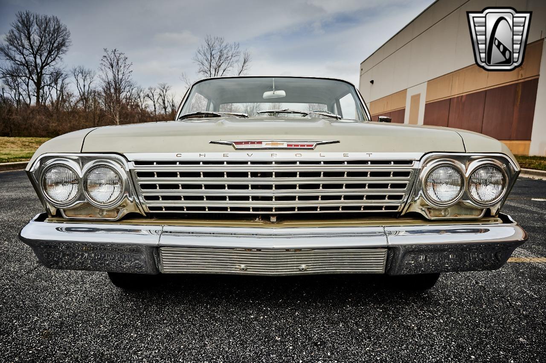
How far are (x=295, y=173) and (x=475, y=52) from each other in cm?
1566

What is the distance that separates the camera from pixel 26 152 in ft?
41.9

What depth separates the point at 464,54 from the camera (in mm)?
14414

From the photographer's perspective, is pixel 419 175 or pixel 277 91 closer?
pixel 419 175

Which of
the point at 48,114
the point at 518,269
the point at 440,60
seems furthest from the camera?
the point at 48,114

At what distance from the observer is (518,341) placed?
145 centimetres

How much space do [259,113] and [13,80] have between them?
107 feet

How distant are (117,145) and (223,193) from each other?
1.78 ft

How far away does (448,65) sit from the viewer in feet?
51.3

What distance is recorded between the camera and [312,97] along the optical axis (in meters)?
2.68

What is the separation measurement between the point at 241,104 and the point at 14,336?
2.11 metres

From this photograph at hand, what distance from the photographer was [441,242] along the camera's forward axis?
52.1 inches

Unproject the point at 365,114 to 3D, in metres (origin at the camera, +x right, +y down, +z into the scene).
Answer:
(0.79, -0.57, 2.56)

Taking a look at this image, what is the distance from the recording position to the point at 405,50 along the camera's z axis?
19.7m

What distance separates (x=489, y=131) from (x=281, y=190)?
15173 mm

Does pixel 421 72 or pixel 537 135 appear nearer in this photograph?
pixel 537 135

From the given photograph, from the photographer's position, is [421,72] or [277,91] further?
[421,72]

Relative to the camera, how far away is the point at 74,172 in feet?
4.53

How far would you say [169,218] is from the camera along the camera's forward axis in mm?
1458

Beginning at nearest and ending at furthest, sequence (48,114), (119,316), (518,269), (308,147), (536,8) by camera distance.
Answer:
(308,147)
(119,316)
(518,269)
(536,8)
(48,114)

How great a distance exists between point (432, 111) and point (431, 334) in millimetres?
18441

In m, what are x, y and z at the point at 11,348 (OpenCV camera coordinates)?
(-1.21, 0.78, 1.38)

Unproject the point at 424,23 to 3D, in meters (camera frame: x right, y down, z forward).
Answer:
(8.96, -9.32, 17.59)
